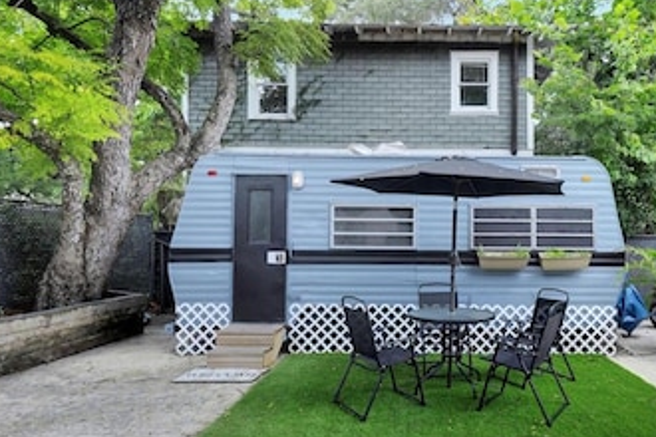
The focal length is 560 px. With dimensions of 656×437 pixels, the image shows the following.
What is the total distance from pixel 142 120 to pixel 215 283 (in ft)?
23.2

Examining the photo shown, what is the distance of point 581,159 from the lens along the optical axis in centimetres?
672

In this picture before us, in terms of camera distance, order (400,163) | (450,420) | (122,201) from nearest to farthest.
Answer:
(450,420), (400,163), (122,201)

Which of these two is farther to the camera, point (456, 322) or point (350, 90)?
point (350, 90)

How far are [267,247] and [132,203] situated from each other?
2.78m

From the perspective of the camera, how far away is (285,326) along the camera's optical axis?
7.23 m

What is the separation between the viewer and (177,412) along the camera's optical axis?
16.7 ft

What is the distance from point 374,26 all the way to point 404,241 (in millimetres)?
4644

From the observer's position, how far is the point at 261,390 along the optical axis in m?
5.57

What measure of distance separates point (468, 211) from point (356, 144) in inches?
152

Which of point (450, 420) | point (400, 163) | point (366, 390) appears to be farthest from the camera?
point (400, 163)

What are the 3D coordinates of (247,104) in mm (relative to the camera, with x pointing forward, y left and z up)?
(10900, 1349, 2085)

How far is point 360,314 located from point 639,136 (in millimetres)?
8224

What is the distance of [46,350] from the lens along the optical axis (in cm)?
733

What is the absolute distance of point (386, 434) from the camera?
406 cm

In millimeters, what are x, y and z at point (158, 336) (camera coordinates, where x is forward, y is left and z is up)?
(9082, 2417, -1788)

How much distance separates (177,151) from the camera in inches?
397

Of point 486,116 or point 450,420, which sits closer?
point 450,420

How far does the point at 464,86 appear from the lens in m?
10.1

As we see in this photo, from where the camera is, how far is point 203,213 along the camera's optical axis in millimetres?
7387

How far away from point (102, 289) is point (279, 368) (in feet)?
12.2

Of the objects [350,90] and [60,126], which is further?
[350,90]

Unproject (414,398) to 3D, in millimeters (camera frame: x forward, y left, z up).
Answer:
(4895, -791, -1611)
